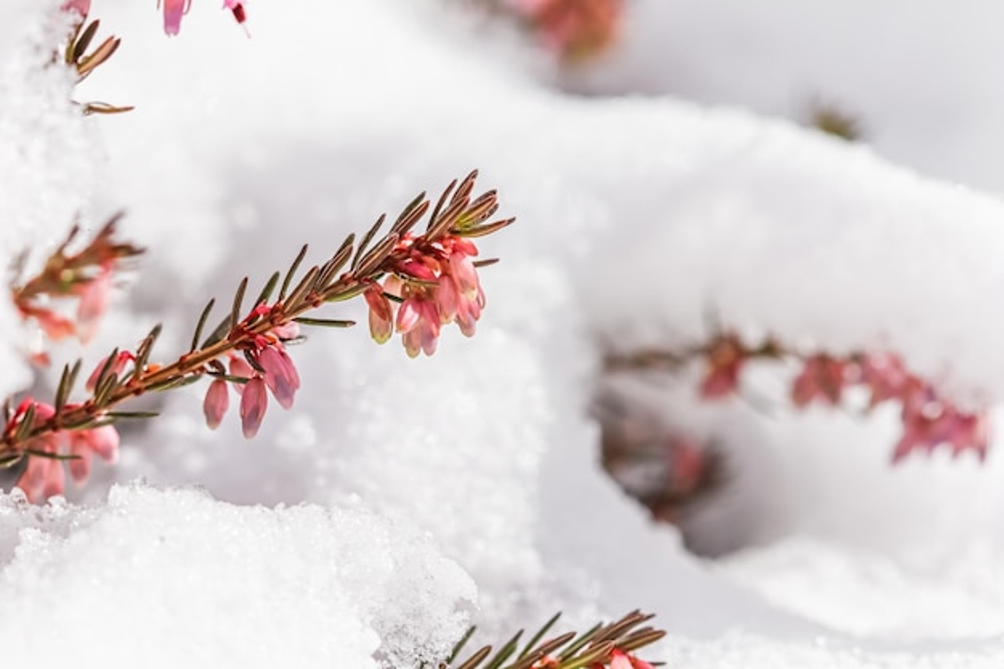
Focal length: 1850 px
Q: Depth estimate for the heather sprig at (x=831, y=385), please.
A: 232 mm
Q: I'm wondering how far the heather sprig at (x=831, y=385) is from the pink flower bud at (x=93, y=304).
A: 99 mm
